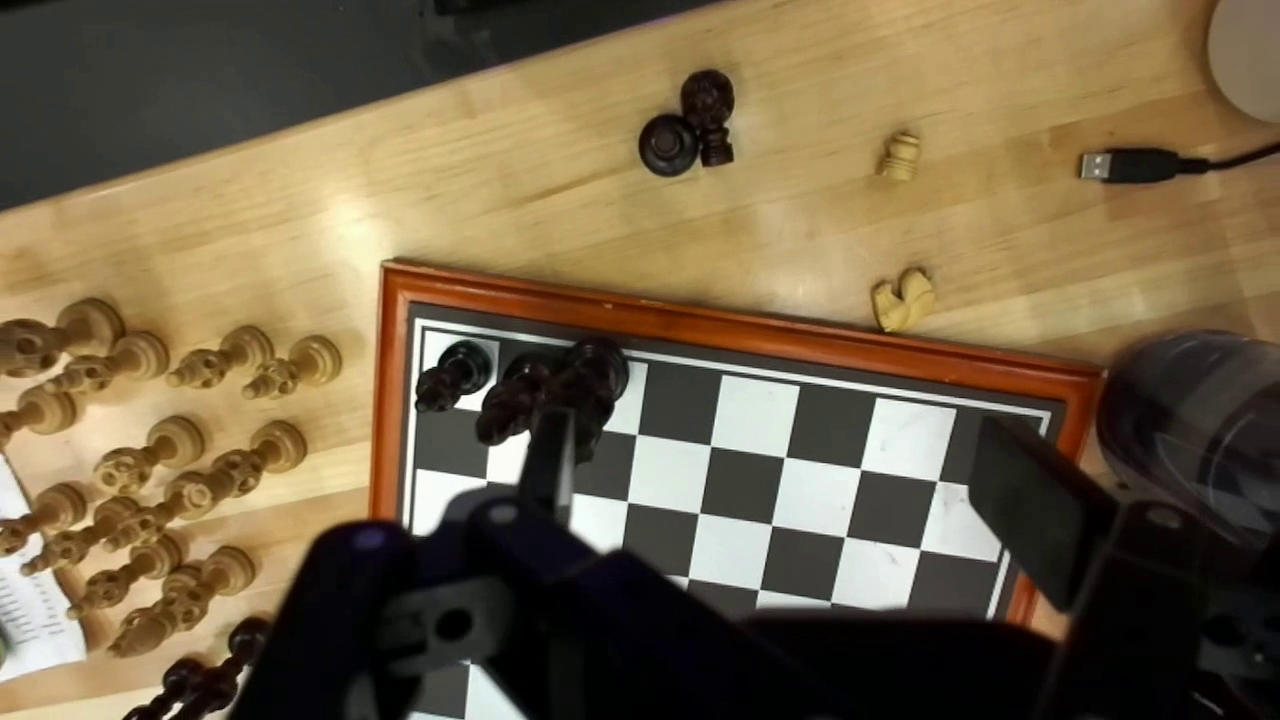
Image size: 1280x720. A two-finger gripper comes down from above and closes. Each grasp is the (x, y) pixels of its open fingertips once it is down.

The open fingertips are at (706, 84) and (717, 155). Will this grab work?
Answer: No

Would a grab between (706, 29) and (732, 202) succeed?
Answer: Yes

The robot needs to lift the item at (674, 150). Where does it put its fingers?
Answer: [[684, 48], [707, 196]]

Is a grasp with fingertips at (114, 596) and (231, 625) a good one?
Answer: Yes

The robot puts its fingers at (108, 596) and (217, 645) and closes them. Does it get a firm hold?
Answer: Yes

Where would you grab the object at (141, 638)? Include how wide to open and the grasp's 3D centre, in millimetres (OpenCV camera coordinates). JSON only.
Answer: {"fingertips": [[149, 581], [169, 645]], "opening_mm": 40, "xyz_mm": [-267, 141, 407]}

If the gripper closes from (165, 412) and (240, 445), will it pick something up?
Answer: No

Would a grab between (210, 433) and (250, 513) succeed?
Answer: Yes

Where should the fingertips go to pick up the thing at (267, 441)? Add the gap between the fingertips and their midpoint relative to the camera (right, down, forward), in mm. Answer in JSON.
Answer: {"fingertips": [[201, 456], [275, 488]], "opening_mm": 42, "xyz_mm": [-213, 59, 389]}

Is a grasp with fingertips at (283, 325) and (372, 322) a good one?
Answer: No

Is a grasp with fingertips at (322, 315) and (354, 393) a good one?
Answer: No

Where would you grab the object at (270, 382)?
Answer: [[287, 332], [289, 415]]

